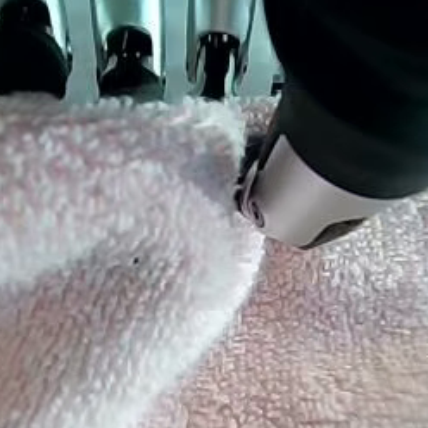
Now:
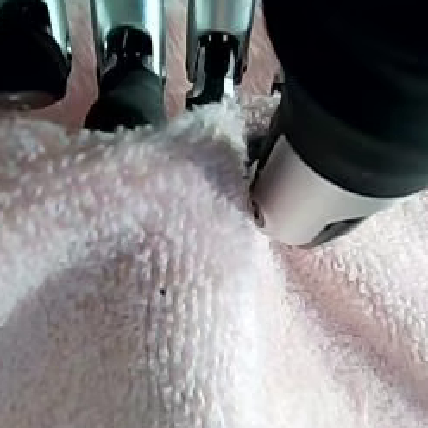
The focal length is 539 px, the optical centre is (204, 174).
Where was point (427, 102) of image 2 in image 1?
on the gripper
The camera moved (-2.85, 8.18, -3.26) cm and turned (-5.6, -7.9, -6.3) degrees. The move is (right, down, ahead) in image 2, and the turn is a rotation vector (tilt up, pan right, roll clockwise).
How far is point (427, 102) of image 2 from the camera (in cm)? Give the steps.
Same point in image 1: it moves with the camera, so can't triangulate
Depth ~ 6.2 cm
